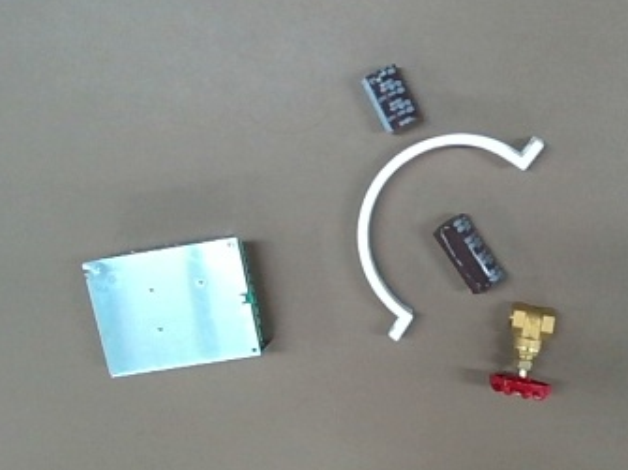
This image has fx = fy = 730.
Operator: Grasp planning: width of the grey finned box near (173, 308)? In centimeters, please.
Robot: 13.4 cm
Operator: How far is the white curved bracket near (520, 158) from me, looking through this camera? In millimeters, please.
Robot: 569 mm
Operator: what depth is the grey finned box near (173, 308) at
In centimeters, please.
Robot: 58.7 cm
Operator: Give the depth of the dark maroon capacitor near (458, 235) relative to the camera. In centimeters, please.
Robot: 57.7 cm
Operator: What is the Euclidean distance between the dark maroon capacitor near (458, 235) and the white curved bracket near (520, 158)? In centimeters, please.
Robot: 7.7 cm
